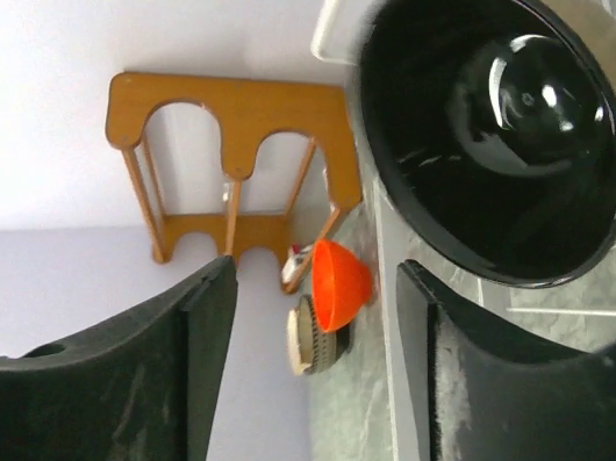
the spot at pixel [181, 243]–the orange bowl near [339, 281] distance - 24 inches
distance from the spot at pixel [172, 100] to the spot at pixel [190, 301] - 21 inches
the spot at pixel [71, 98] range from camera - 24 inches
the orange bowl near [339, 281] z distance from camera - 20 inches
